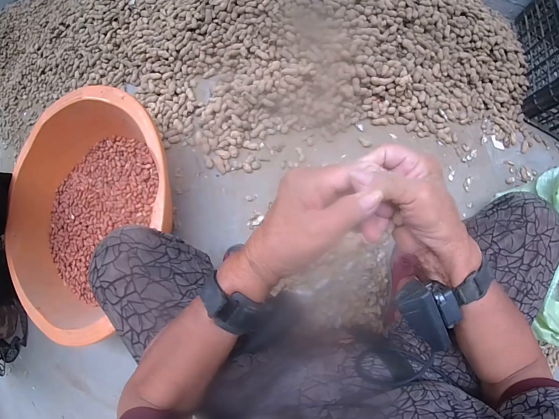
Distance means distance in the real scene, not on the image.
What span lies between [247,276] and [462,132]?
0.685 meters

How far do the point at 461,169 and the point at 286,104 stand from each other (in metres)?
0.439

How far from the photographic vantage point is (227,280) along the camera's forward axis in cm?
23.0

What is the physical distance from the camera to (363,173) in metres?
0.228

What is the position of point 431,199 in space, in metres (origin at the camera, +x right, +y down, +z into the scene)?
(0.113, -0.010, 0.211)

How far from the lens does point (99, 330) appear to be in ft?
1.406

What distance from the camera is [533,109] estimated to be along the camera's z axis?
585 millimetres

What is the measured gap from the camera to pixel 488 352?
0.746ft

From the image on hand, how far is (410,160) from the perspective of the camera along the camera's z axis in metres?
0.240

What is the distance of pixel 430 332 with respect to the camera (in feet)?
1.033

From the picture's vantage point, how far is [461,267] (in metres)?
0.223

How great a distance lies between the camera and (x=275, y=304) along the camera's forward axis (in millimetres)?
280

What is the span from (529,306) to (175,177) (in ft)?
2.294

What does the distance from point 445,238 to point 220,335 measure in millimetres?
198

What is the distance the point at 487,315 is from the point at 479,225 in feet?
0.395

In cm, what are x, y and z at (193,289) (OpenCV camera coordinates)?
(-8.8, 7.7, 29.2)

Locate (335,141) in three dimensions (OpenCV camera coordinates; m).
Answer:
(0.120, -0.154, 0.670)
